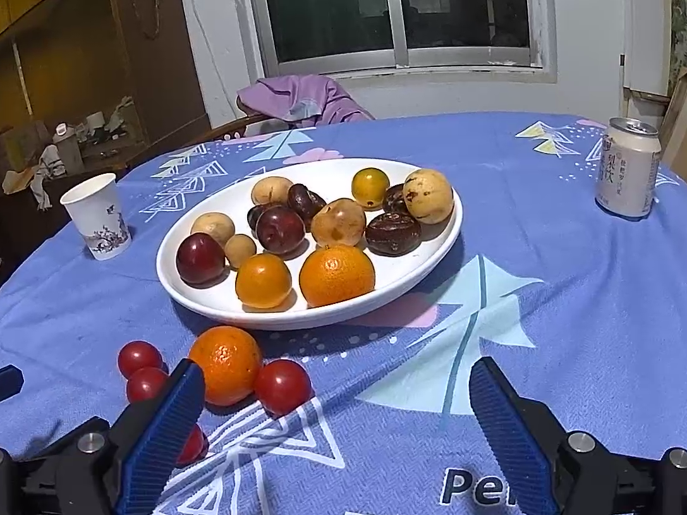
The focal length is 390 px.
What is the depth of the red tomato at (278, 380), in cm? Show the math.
Physical span ≈ 2.8 cm
Edges: (268, 363), (296, 407)
Span in pixels = √((296 − 268)² + (407 − 363)²) = 52 px
Distance = focal length × physical span ÷ span in pixels = 390 × 2.8 ÷ 52 = 21.0 cm
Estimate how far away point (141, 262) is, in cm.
36.9
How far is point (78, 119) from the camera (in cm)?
148.0
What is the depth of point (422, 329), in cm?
24.1
